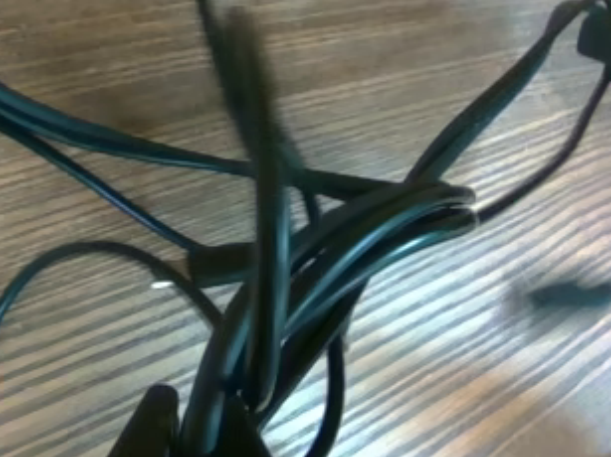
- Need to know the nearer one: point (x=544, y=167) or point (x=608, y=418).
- point (x=544, y=167)
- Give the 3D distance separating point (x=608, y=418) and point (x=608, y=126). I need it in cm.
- 16.4 cm
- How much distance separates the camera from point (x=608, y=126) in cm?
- 34.8 cm
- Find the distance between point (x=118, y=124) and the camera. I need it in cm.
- 17.4 cm
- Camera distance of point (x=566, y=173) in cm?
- 32.9 cm
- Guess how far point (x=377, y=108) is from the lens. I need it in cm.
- 24.0 cm
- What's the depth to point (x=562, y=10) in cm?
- 30.6 cm
